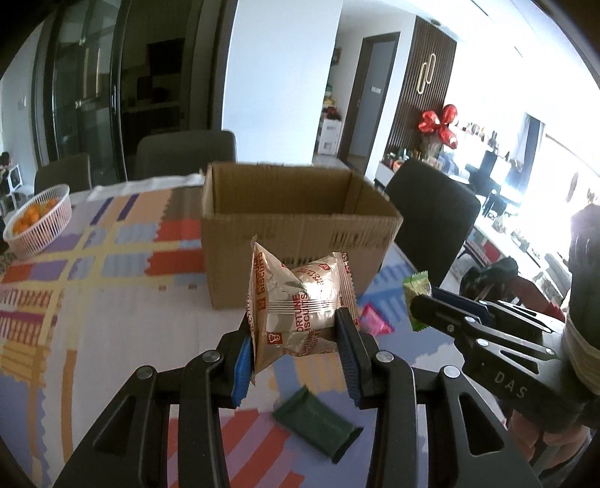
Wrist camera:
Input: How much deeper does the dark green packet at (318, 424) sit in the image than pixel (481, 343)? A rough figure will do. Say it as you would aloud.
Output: Eleven centimetres
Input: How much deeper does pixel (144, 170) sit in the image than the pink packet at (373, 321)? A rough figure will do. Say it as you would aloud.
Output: Thirty-four centimetres
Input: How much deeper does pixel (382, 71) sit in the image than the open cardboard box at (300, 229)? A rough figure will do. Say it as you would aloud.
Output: Two hundred eight centimetres
